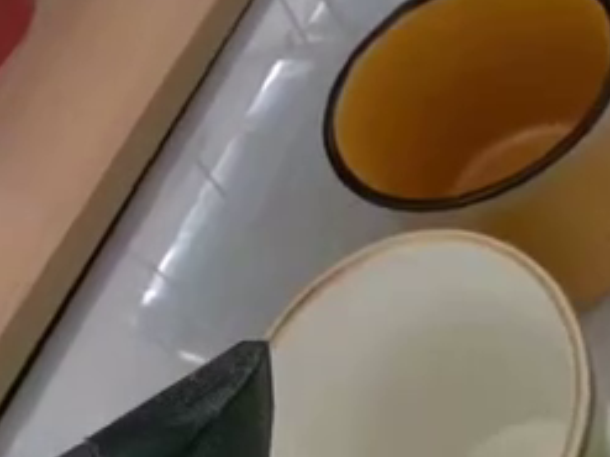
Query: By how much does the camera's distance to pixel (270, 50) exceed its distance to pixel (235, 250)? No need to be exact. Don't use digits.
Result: Nine centimetres
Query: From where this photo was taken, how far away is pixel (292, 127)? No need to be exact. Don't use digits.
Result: Forty-eight centimetres
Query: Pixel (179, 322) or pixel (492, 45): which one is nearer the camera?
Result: Pixel (492, 45)
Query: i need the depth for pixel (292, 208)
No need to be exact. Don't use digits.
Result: Forty-four centimetres
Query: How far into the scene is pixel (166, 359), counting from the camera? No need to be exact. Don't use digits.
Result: Forty-three centimetres
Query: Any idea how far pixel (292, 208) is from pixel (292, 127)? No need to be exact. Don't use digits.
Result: Six centimetres
